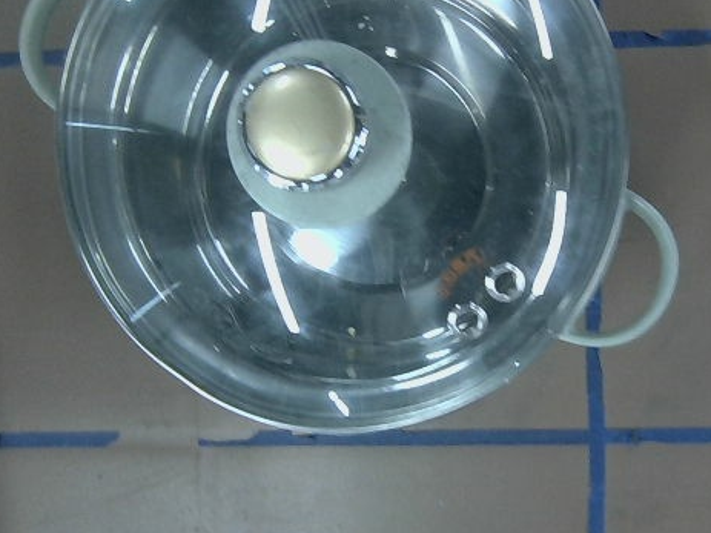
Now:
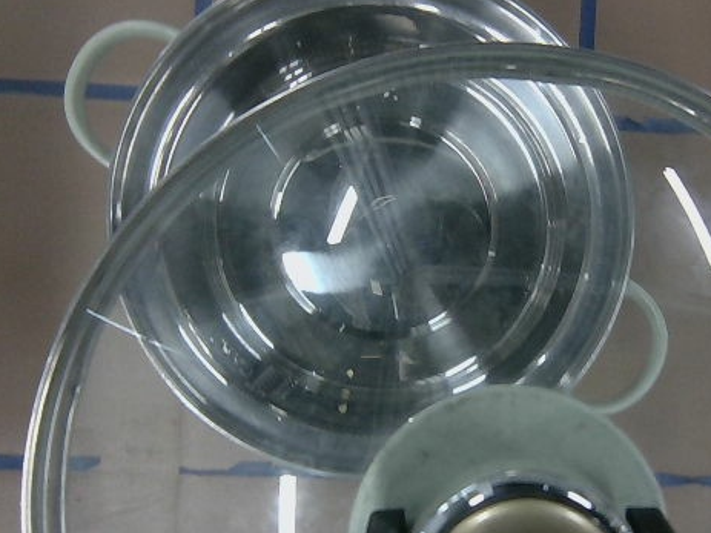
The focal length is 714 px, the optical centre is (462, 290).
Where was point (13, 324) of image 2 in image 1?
[27, 304]
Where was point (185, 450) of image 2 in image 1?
[202, 422]
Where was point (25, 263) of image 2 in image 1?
[34, 242]
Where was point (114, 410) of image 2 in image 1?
[127, 384]
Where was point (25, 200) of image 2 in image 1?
[30, 179]
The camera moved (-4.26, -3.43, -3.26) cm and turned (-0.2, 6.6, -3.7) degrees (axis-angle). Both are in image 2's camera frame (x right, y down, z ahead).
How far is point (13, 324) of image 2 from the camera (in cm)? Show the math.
Same point in image 1: (27, 304)
Lens distortion: small
Corrected for the turn = (27, 304) rotated by (0.2, -6.6, 3.7) degrees = (-95, 269)
Disparity in x = -95 - 13 = -108 px
Pixels from centre = -95 - 462 = -557 px
Depth = (focal length · move right - pixels from centre · move ahead) / disparity = (714 · (-4.26) - (-557) · (-3.26)) / (-108) = (-3041.64 - 1815.82) / (-108) = -4857.46 / (-108) = 45.0 cm
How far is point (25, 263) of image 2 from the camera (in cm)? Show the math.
Same point in image 1: (34, 242)
Lens distortion: small
Corrected for the turn = (34, 242) rotated by (0.2, -6.6, 3.7) degrees = (-82, 203)
Disparity in x = -82 - 25 = -107 px
Pixels from centre = -82 - 462 = -544 px
Depth = (focal length · move right - pixels from centre · move ahead) / disparity = (714 · (-4.26) - (-544) · (-3.26)) / (-107) = (-3041.64 - 1773.44) / (-107) = -4815.08 / (-107) = 45.0 cm
